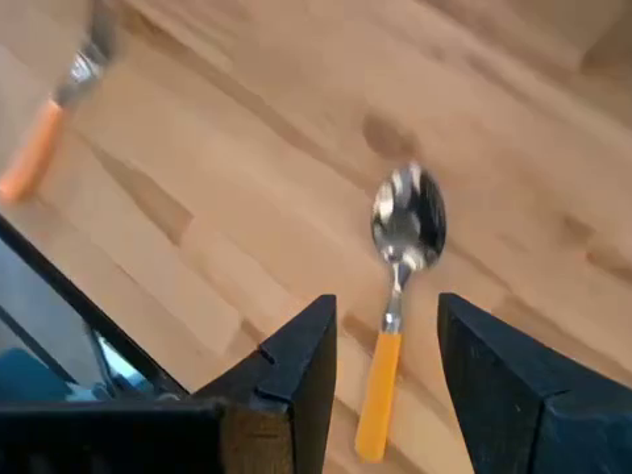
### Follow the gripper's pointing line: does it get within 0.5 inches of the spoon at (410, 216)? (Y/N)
N.

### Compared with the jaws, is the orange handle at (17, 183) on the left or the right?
left

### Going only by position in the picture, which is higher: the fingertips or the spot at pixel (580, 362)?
The fingertips.

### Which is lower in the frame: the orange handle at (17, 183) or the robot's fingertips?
The robot's fingertips.

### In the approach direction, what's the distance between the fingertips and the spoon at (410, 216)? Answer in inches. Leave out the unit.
5

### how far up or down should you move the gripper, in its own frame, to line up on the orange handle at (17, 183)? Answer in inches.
down: 1

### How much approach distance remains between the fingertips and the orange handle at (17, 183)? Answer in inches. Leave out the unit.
10

